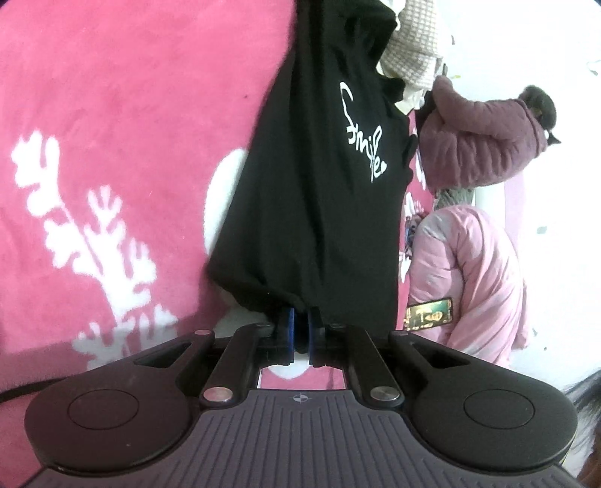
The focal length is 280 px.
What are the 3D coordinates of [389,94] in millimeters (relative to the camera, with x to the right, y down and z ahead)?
(164, -284, 457)

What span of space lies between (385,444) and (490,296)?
720 mm

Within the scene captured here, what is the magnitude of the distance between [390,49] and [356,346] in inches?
23.05

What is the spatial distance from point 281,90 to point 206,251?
0.480ft

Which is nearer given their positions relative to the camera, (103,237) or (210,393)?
(210,393)

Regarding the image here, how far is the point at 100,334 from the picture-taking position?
112mm

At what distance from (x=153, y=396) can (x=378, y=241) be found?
0.406 m

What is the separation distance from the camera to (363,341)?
0.089 m

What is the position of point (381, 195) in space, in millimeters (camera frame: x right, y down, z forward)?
(127, -81, 436)

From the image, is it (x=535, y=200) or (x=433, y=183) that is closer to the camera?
(x=433, y=183)

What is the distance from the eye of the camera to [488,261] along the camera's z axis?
1.935 feet

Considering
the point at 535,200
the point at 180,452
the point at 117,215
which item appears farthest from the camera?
the point at 535,200

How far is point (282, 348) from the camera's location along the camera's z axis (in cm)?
9.7

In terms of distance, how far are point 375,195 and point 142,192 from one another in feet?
1.121

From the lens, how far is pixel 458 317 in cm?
66.1

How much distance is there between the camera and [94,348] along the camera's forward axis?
108 millimetres

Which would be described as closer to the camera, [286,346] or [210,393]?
[210,393]

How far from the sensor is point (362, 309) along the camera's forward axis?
38.0 centimetres

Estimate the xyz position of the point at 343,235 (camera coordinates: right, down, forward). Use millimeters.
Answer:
(46, -12, 313)

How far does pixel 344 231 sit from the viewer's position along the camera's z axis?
0.315 metres

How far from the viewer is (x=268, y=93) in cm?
20.6

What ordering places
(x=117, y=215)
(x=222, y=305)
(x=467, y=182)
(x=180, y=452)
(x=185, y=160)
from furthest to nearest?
1. (x=467, y=182)
2. (x=222, y=305)
3. (x=185, y=160)
4. (x=117, y=215)
5. (x=180, y=452)

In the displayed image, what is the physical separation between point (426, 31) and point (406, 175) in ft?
1.060
